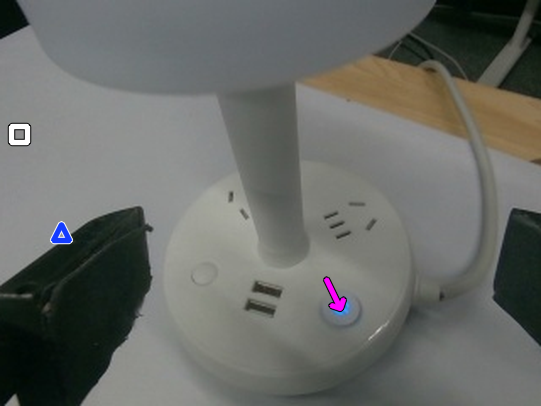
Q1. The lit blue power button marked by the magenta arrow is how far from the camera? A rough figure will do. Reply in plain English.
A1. Looking through the camera, the lit blue power button marked by the magenta arrow is about 15 centimetres away.

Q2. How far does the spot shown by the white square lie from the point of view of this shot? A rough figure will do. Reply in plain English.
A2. The camera sees the spot shown by the white square at a depth of 30 centimetres.

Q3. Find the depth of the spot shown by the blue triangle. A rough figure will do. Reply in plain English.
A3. From where the picture was taken, the spot shown by the blue triangle is about 23 centimetres away.

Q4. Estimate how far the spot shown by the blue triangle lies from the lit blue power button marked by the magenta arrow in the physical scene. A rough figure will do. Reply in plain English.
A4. The distance of the lit blue power button marked by the magenta arrow from the spot shown by the blue triangle is about 18 centimetres.

